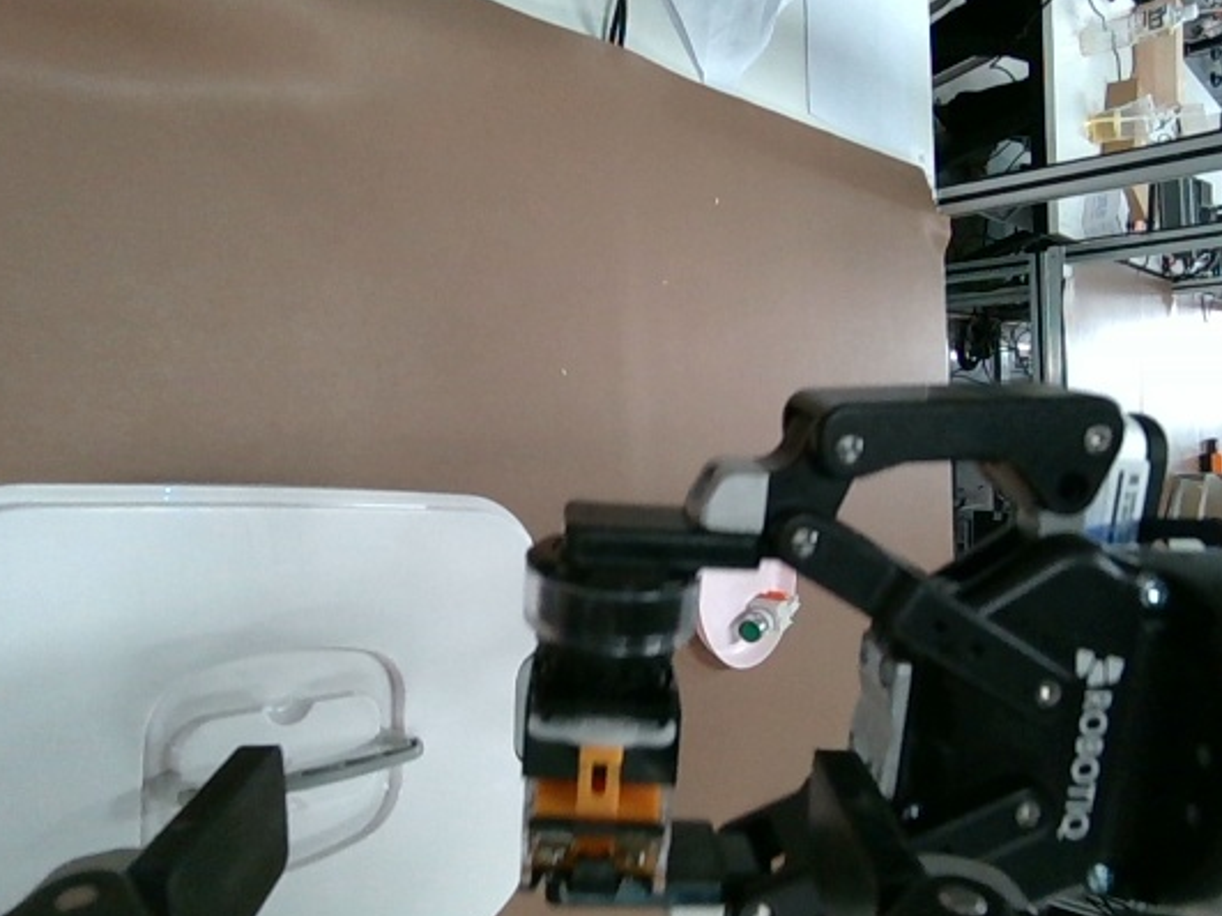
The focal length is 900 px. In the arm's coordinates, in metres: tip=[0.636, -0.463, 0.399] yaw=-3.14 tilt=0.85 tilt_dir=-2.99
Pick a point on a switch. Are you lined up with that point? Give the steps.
Switch: at (601, 728)
Where the gripper would land if lowered vertically: (541, 796)
Gap right in the picture ≈ 0.006 m
Gap up in the picture ≈ 0.012 m
Picture right, in the arm's axes = (cos(yaw), sin(yaw)) = (cos(-3.14), sin(-3.14)) = (-1.000, -0.002)
Picture up, in the arm's axes = (-sin(yaw), cos(yaw)) = (0.002, -1.000)
Move = gap right × picture right + gap up × picture up = 0.006 × (-1.000, -0.002) + 0.012 × (0.002, -1.000) = (-0.006, -0.012) m
Goal = tip + move = (0.636, -0.463) + (-0.006, -0.012) = (0.630, -0.475) m
Distance to move = √((-0.006)² + (-0.012)²) = 0.013 m
Lined up (within 0.02 m)? 0.013 < 0.02, so yes
